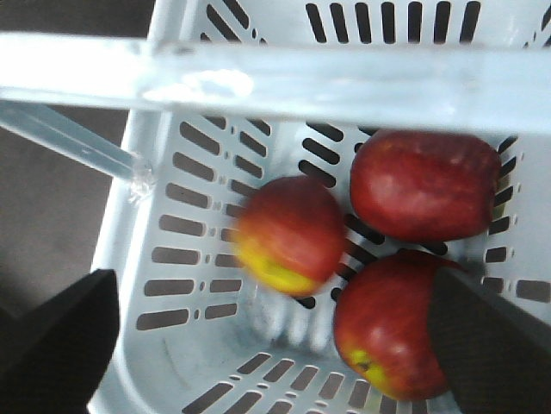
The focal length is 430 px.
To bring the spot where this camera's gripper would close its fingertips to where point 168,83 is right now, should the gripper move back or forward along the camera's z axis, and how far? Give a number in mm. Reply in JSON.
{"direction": "back", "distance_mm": 25}

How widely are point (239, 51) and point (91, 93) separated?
3.7 cm

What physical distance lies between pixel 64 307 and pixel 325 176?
0.804 ft

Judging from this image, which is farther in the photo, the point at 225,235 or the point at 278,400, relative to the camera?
the point at 225,235

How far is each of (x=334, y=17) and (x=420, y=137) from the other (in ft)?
0.325

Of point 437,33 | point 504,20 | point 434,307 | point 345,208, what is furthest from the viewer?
point 345,208

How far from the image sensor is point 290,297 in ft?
1.031

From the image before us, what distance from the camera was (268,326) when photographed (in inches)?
12.44

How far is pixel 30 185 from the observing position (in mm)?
425

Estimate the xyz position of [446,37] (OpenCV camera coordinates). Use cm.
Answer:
(10.6, -9.8, 26.7)

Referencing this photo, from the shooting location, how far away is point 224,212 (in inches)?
10.62

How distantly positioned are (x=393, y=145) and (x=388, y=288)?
0.082 m

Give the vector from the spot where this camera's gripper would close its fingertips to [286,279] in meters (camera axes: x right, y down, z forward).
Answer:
(0.006, 0.019, 0.132)

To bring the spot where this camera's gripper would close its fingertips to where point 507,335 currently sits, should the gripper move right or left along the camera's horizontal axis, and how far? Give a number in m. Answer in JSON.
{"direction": "right", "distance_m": 0.046}

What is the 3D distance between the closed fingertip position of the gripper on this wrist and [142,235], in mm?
108

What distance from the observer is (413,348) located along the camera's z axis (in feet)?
0.742

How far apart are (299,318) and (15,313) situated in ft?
0.883

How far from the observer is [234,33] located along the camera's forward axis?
24.3 centimetres

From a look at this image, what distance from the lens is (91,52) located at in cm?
10.0

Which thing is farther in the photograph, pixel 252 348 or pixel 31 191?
pixel 31 191

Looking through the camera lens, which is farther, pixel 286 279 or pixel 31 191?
pixel 31 191

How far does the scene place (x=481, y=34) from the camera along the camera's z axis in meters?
0.257

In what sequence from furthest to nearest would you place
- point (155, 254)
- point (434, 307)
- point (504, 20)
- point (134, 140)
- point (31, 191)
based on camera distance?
point (31, 191) > point (504, 20) > point (155, 254) > point (134, 140) > point (434, 307)

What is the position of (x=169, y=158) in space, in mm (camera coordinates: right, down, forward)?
(-52, -19, 212)

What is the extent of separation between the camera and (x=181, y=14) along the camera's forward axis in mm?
210

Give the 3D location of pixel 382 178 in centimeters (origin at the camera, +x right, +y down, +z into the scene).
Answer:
(5.9, -1.0, 23.6)

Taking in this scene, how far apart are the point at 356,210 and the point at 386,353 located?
3.27 inches
